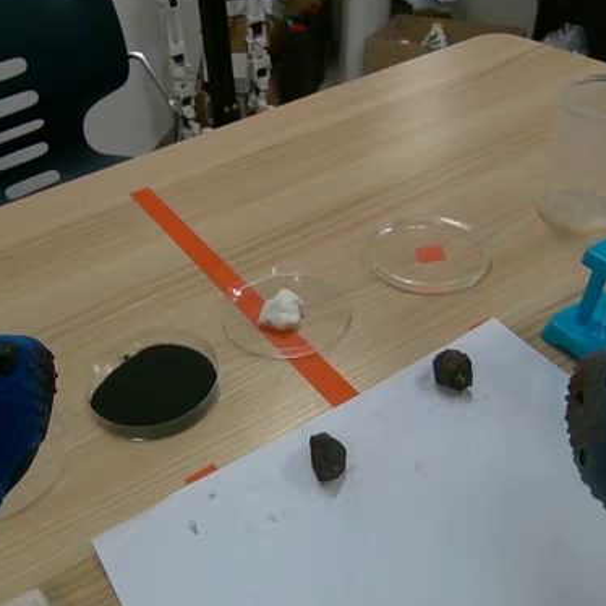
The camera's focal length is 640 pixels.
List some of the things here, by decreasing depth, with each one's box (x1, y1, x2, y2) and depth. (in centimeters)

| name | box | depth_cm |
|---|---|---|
| cardboard box | [363, 15, 527, 75] | 182.6 |
| red plastic part | [415, 245, 446, 264] | 49.6 |
| petri dish | [368, 217, 491, 295] | 49.5 |
| petri dish | [220, 269, 352, 358] | 46.1 |
| white powder chunk | [259, 288, 305, 331] | 44.4 |
| petri dish | [87, 329, 219, 441] | 42.0 |
| black powder | [91, 344, 217, 428] | 41.9 |
| dark brown rock | [433, 350, 473, 392] | 38.6 |
| dark brown rock | [309, 433, 347, 483] | 35.2 |

